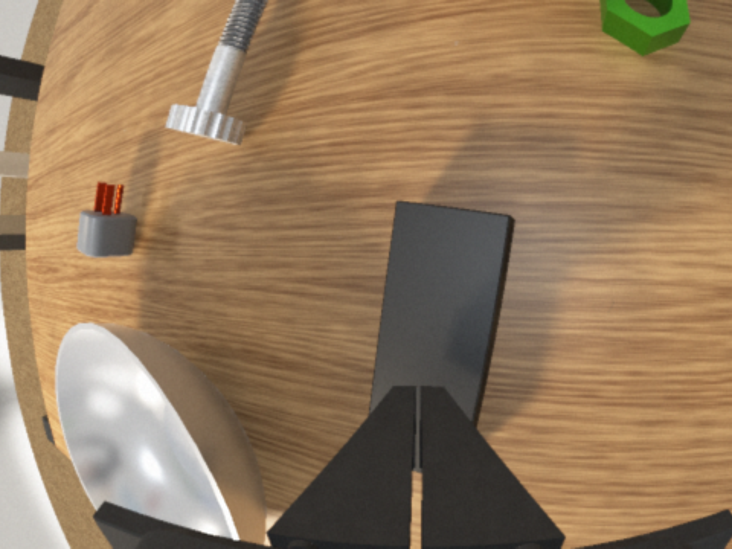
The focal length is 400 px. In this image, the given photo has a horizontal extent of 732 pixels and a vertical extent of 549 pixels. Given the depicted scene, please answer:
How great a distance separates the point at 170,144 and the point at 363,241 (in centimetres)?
14.1

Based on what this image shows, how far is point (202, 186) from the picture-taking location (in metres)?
0.199

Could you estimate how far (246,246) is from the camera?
188 mm

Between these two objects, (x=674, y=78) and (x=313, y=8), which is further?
(x=313, y=8)

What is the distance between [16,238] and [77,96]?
62.65 inches

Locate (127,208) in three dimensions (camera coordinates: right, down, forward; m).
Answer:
(-0.159, -0.043, 0.232)

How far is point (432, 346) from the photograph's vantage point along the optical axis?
0.126 meters

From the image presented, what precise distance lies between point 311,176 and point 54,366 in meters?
0.359

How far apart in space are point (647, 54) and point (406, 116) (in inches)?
3.93

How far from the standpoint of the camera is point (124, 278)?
238mm

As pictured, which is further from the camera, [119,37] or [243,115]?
[119,37]

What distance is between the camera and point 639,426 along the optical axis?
0.392ft

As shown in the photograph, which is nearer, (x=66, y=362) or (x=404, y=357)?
(x=404, y=357)

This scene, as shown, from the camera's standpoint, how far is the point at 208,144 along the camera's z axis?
19.6 centimetres

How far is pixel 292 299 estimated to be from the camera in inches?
7.02

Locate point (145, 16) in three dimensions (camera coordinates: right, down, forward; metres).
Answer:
(-0.170, -0.190, 0.225)

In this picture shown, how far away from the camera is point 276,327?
0.183 metres
